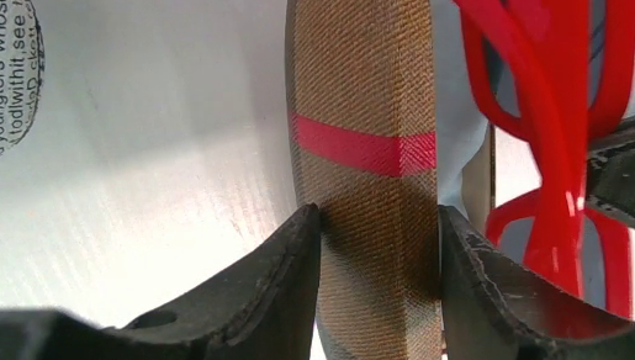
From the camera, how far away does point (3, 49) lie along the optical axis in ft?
0.451

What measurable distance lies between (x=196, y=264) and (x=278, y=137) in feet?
0.180

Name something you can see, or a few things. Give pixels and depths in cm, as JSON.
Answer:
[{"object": "brown case", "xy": [358, 40], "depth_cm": 12.4}]

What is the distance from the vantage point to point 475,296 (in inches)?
3.27

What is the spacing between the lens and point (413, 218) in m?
0.128

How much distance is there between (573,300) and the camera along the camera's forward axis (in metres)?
0.078

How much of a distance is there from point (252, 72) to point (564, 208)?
110mm

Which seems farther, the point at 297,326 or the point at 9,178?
the point at 9,178

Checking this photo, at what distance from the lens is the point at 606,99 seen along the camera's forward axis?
13.1 centimetres

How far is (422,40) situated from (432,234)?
4.8 cm

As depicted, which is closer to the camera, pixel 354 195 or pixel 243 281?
pixel 243 281

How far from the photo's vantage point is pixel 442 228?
12.7 centimetres

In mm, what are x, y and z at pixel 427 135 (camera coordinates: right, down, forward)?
(26, -11, 124)

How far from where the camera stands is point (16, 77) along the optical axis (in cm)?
14.2

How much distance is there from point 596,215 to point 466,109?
76 millimetres

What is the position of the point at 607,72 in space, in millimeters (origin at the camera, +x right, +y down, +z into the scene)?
(75, -28, 127)

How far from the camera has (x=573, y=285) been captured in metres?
0.134

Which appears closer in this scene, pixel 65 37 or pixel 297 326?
pixel 297 326
